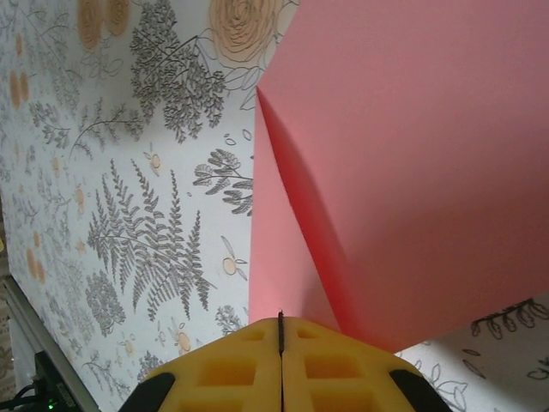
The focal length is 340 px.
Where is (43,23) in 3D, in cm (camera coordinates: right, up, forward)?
(-19.1, 14.9, 27.1)

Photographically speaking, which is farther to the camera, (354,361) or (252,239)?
(252,239)

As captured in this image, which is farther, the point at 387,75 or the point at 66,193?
the point at 66,193

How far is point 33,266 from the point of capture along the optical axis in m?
0.41

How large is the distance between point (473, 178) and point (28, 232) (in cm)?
47.5

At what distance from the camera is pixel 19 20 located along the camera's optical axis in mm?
311

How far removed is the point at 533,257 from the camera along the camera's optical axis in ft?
0.23

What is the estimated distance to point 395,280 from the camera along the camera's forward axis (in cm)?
9.1

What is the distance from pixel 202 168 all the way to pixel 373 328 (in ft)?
0.32

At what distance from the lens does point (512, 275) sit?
7.4 cm

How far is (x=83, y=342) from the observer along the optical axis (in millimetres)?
310

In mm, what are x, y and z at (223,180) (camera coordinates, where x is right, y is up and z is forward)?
(-23, 11, 144)

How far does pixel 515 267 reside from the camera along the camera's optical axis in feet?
0.24

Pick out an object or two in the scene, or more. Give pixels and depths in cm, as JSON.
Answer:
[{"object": "pink paper", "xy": [403, 172], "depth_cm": 8.6}]

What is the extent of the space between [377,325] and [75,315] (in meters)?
0.32

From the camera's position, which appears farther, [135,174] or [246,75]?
[135,174]

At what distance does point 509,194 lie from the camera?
7.1 centimetres

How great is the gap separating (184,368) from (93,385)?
0.32 metres
